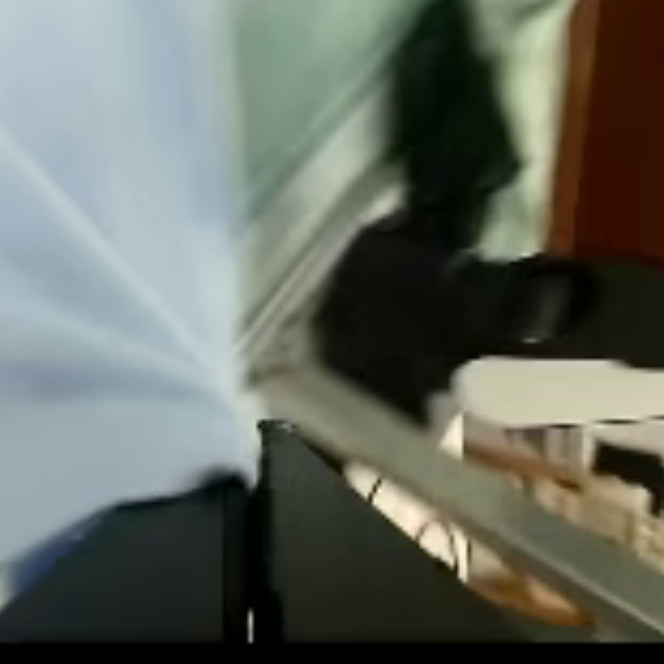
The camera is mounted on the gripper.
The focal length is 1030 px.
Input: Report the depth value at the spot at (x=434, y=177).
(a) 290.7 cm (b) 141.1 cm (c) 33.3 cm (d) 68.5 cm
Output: (d)
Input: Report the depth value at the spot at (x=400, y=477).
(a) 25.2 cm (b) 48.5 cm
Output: (b)
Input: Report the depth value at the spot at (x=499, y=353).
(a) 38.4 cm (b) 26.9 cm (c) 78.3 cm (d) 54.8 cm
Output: (d)
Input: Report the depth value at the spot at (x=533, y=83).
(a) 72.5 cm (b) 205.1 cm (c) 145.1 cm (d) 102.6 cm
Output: (a)
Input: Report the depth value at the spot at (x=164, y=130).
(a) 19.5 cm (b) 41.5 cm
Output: (b)
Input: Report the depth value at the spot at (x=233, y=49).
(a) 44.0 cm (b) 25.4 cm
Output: (a)
